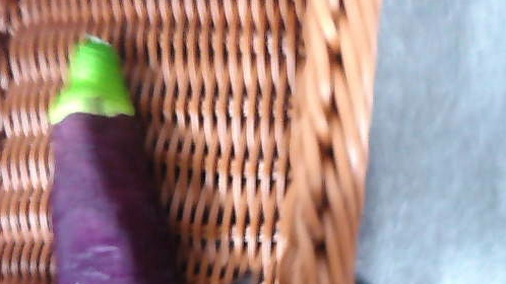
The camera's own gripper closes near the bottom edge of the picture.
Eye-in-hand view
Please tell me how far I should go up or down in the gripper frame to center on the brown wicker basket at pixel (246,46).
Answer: up 2.4 inches
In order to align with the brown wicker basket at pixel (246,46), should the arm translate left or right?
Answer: left
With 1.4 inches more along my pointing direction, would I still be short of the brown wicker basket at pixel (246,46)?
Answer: yep
